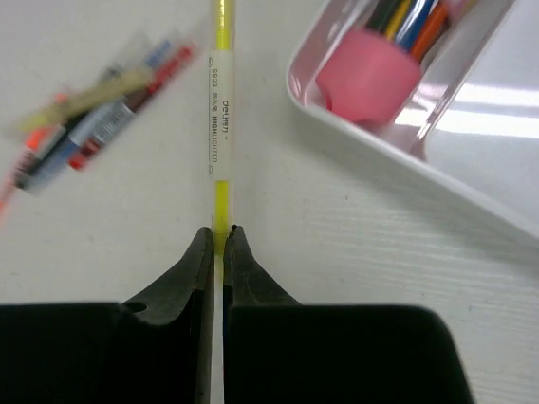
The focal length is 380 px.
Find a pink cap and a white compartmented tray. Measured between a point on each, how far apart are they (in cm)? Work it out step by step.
Pink cap: pixel (369, 75), depth ≈ 16.6 cm
White compartmented tray: pixel (464, 131), depth ≈ 18.5 cm
Gap across the image ≈ 5.9 cm
Depth gap = 18.5 - 16.6 = 1.9 cm
Total distance = √(gap across the image² + depth gap²) = √(5.9² + 1.9²) = 6.2 cm
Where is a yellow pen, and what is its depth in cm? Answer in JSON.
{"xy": [221, 88], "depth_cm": 12.6}
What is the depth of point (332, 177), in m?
0.207
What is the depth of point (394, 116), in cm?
17.5
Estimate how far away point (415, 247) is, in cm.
19.3
